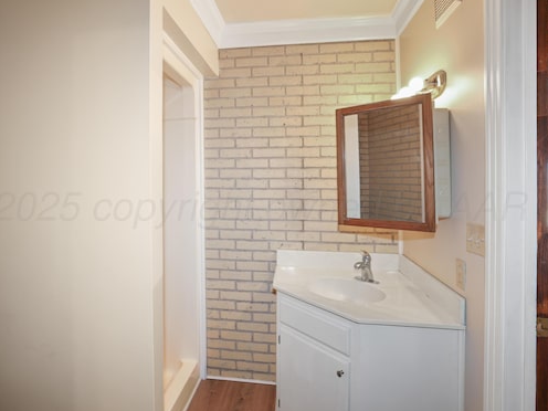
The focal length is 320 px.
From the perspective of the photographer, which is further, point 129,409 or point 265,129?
point 265,129

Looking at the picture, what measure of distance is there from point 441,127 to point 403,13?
41.6 inches

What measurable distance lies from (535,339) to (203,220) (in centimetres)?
197

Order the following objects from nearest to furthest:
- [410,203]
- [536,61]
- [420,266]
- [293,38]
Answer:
[536,61], [410,203], [420,266], [293,38]

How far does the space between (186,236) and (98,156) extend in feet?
3.75

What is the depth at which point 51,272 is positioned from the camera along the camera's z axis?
1385 mm

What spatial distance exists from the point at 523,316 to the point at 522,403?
324 mm

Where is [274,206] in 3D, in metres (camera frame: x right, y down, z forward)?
(-0.01, 0.01, 2.44)

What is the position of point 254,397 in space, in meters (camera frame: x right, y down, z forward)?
(-0.15, 1.38, 2.28)

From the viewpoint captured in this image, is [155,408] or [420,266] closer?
[155,408]

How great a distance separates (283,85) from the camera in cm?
241

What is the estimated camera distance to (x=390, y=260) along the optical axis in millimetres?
2391

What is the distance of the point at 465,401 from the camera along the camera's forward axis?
1482mm

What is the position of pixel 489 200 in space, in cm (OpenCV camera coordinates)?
(82, -2, 130)

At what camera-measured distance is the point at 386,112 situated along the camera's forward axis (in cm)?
181

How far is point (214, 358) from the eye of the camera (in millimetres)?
2477

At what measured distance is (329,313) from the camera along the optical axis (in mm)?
1630

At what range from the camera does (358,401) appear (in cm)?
154

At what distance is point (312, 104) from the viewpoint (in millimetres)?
2401

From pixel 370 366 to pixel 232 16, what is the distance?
2.35 m

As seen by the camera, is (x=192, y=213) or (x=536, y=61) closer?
(x=536, y=61)

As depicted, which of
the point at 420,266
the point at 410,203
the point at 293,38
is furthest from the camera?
the point at 293,38

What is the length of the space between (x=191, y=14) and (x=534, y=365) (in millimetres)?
2339
